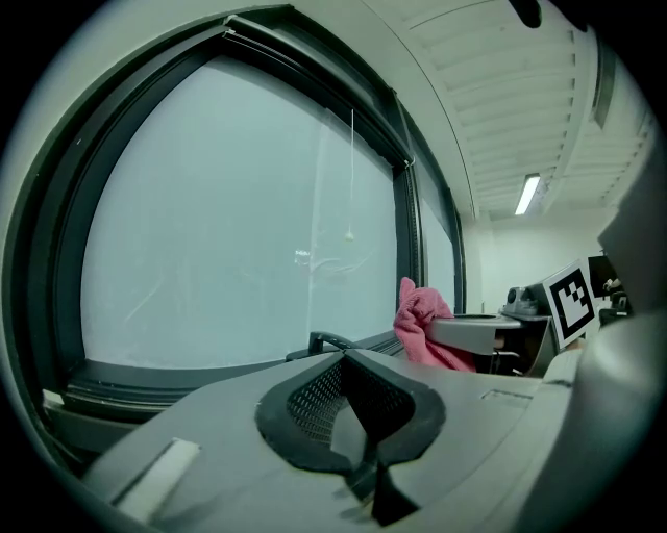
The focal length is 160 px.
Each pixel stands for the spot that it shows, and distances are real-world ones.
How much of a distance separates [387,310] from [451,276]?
4.320 ft

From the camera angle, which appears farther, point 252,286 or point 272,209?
point 272,209

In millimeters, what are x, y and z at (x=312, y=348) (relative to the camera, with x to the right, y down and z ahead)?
(-41, 147, 263)

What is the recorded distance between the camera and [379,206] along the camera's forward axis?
0.540 m

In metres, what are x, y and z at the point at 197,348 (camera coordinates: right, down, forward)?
(-0.208, 0.123, 0.177)

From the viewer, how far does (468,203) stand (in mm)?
1798

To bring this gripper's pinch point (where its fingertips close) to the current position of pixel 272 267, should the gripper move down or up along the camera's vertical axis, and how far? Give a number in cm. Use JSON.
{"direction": "up", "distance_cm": 5.3}

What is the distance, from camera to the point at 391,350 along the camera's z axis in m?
0.391

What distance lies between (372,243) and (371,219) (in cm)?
8.1

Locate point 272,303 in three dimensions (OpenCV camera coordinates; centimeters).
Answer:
(-11.1, 6.6, 26.6)

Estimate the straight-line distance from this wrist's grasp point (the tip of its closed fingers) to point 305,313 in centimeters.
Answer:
21.5

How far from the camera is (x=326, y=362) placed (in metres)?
0.091

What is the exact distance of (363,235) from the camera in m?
0.458

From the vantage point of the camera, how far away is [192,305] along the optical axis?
0.182m

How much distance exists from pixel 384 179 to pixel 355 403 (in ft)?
2.315

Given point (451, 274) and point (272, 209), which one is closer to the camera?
point (272, 209)

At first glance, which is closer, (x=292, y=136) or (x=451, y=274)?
(x=292, y=136)

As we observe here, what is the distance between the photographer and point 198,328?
0.599 ft

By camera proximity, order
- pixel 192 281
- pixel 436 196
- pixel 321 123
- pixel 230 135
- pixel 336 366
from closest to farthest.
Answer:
1. pixel 336 366
2. pixel 192 281
3. pixel 230 135
4. pixel 321 123
5. pixel 436 196

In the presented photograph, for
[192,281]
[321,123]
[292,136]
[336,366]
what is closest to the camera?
[336,366]

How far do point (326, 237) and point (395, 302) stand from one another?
37.6 centimetres

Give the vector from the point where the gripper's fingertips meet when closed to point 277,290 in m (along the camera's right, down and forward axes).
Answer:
(-0.112, -0.009, 0.165)

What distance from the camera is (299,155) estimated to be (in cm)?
32.6

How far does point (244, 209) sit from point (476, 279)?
2543mm

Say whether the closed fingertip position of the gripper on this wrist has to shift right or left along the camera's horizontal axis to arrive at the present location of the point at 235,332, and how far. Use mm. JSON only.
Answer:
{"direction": "left", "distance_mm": 169}

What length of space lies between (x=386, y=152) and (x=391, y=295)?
1.936 feet

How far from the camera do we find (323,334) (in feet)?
0.824
